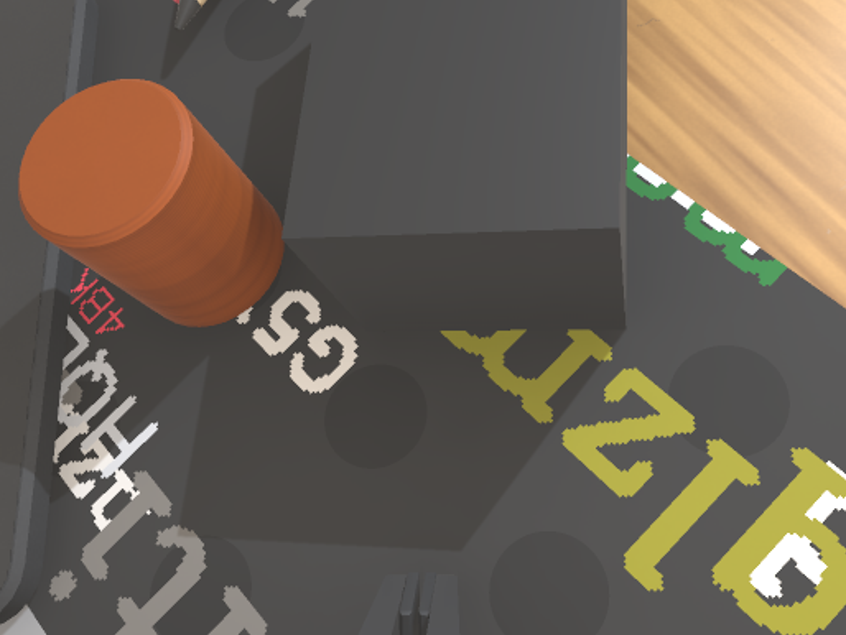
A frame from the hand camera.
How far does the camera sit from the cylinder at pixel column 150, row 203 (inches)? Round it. 5 in
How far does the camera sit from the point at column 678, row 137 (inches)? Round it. 7 in
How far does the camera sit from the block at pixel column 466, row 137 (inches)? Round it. 5 in
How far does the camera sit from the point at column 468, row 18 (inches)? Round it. 5 in
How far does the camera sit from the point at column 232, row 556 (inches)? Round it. 6 in
